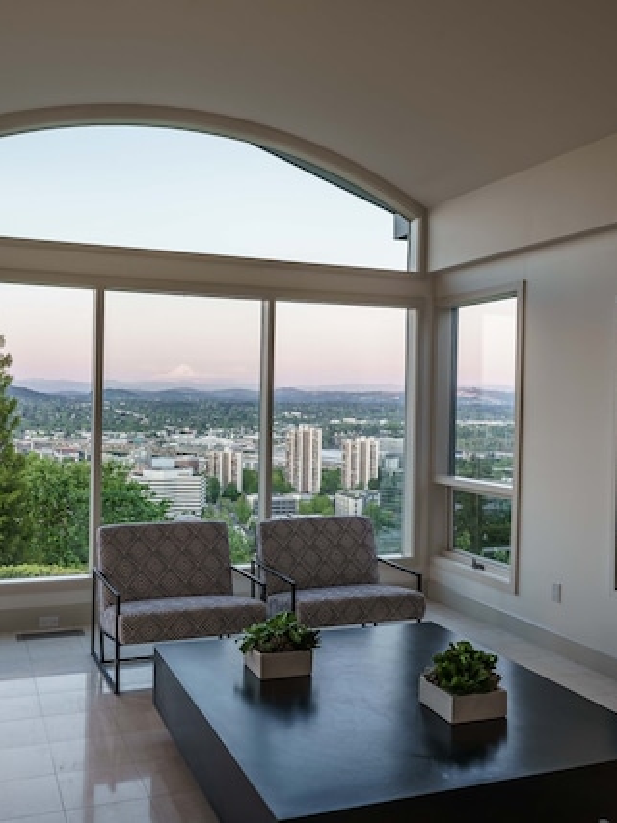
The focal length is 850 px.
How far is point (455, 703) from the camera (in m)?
3.240
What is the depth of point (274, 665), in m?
3.666
